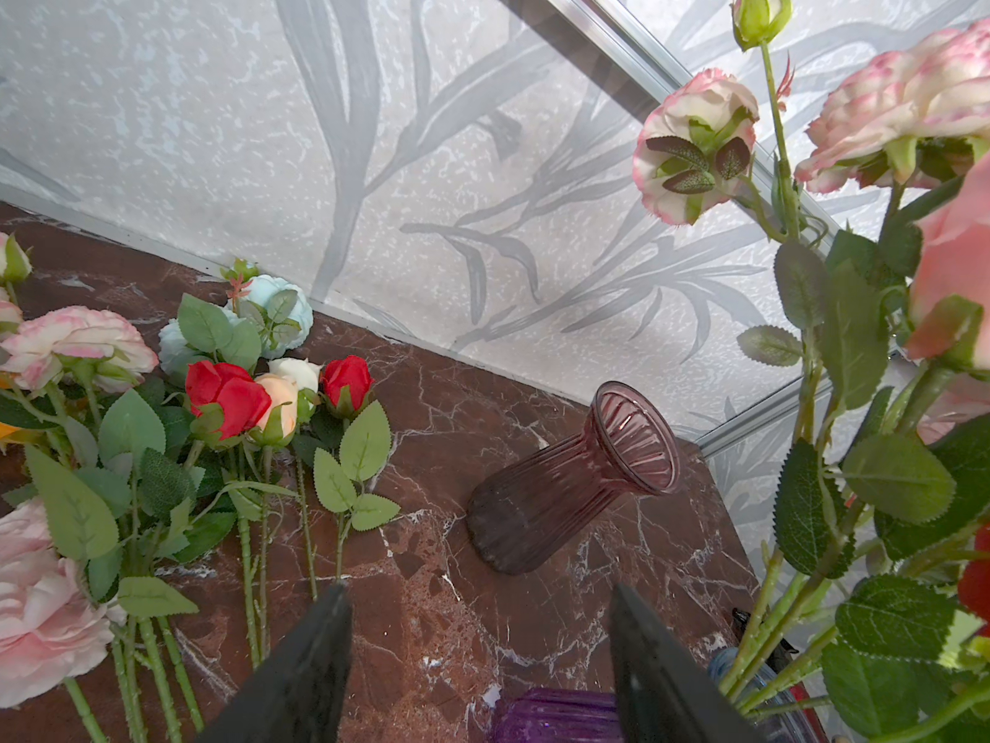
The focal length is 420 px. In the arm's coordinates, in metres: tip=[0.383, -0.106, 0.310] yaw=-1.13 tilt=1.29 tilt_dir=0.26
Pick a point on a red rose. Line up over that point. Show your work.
Red rose: at (218, 382)
Spot straight below the gripper: (233, 741)
Offset right in the image ~ -0.092 m
Offset up in the image ~ 0.177 m
Image right, in the arm's axes = (cos(yaw), sin(yaw)) = (cos(-1.13), sin(-1.13)) = (0.427, -0.904)
Image up, in the arm's axes = (-sin(yaw), cos(yaw)) = (0.904, 0.427)
Move = offset right * image right + offset up * image up = -0.092 * (0.427, -0.904) + 0.177 * (0.904, 0.427) = (0.121, 0.159) m
Goal = tip + move = (0.383, -0.106) + (0.121, 0.159) = (0.504, 0.053) m
Distance to move = sqrt(0.121**2 + 0.159**2) = 0.200 m
Lined up before moving (within 0.02 m)? 0.200 >= 0.02, so no
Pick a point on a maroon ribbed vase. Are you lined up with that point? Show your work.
Maroon ribbed vase: at (536, 501)
Spot straight below the gripper: (233, 741)
Offset right in the image ~ 0.182 m
Offset up in the image ~ 0.157 m
Image right, in the arm's axes = (cos(yaw), sin(yaw)) = (cos(-1.13), sin(-1.13)) = (0.427, -0.904)
Image up, in the arm's axes = (-sin(yaw), cos(yaw)) = (0.904, 0.427)
Move = offset right * image right + offset up * image up = 0.182 * (0.427, -0.904) + 0.157 * (0.904, 0.427) = (0.220, -0.097) m
Goal = tip + move = (0.383, -0.106) + (0.220, -0.097) = (0.603, -0.203) m
Distance to move = sqrt(0.220**2 + (-0.097)**2) = 0.240 m
Lined up (within 0.02 m)? 0.240 >= 0.02, so no
